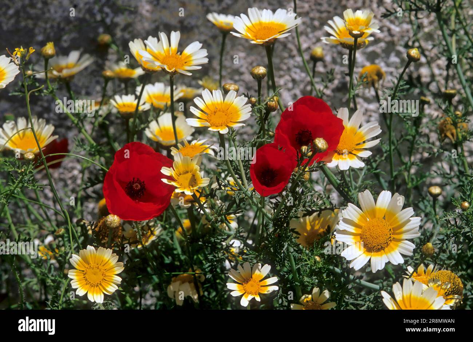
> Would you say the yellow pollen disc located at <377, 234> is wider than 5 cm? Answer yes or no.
no
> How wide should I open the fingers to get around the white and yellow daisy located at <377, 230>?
In reality, the white and yellow daisy located at <377, 230> is 5.2 cm wide.
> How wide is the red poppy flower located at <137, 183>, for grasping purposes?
A grasp on the red poppy flower located at <137, 183> requires a jaw opening of about 5.3 cm.
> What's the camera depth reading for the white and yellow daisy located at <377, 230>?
The white and yellow daisy located at <377, 230> has a depth from the camera of 49.7 cm.
